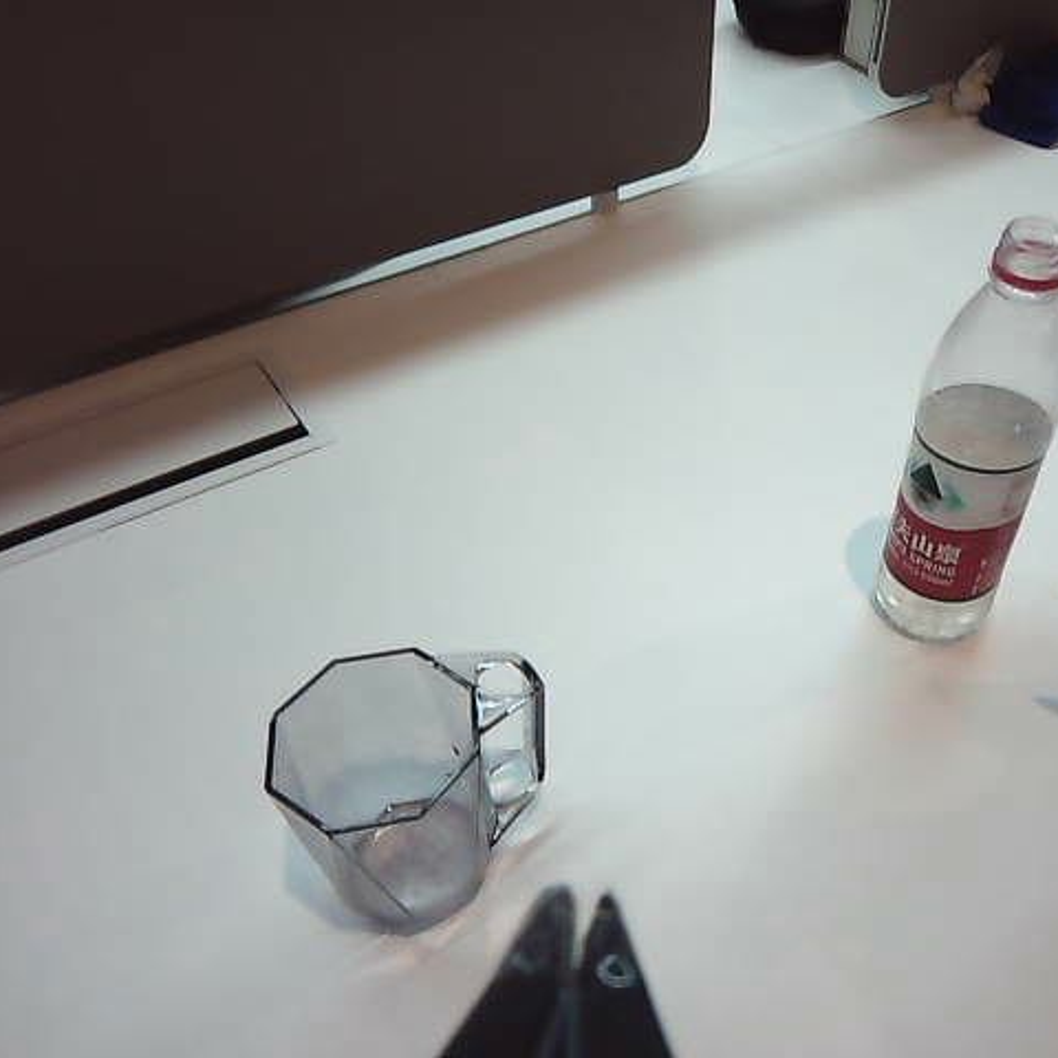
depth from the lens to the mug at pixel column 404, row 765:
18 in
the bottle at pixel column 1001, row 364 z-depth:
17 in
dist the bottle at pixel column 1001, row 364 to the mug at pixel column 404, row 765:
13 in
